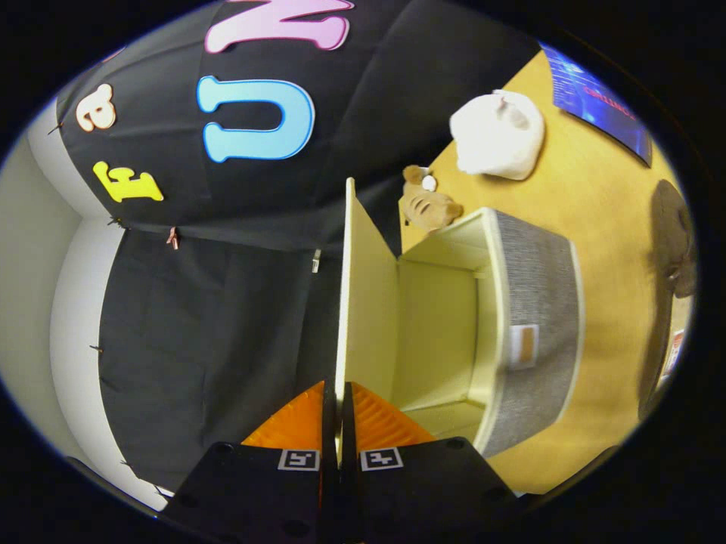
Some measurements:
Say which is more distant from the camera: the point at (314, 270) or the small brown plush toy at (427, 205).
The point at (314, 270).
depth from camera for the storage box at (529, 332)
~16.5cm.
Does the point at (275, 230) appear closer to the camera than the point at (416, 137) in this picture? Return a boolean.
False
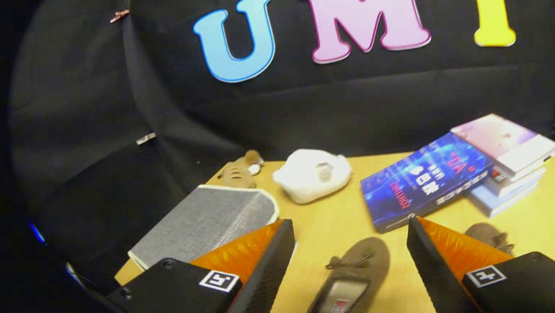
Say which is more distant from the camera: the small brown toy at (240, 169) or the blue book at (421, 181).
The small brown toy.
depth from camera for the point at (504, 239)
~20.4cm.
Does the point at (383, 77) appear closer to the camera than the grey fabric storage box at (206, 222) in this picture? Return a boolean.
False
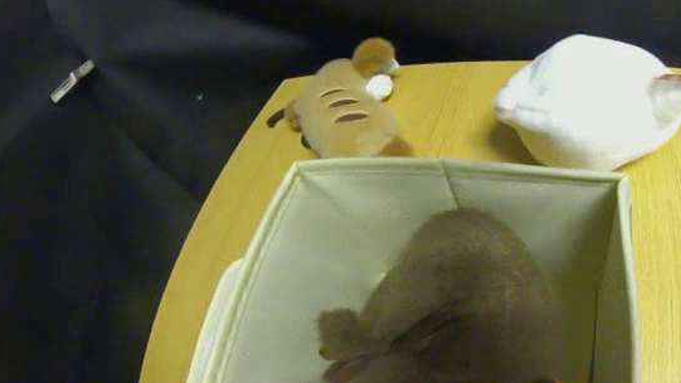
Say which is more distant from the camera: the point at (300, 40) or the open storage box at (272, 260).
The point at (300, 40).
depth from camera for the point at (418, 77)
~57.2cm.
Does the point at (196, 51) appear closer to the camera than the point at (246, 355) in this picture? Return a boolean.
False
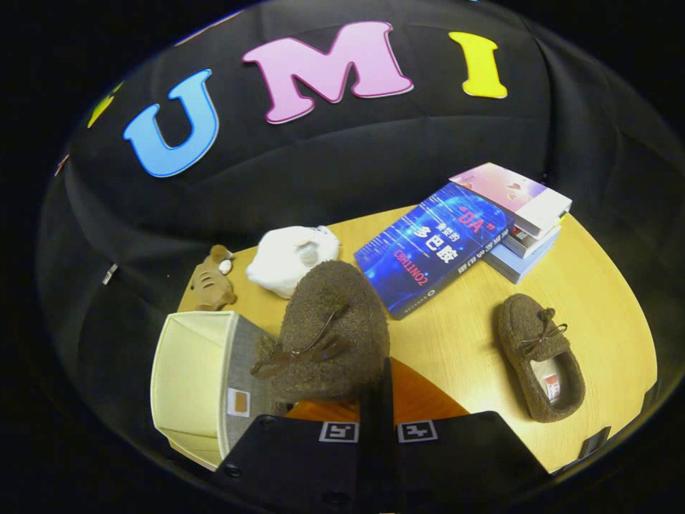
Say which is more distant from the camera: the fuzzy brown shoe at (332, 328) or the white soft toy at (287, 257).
The white soft toy.
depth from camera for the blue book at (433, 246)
~37.1cm.
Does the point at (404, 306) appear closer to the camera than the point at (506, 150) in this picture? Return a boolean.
True
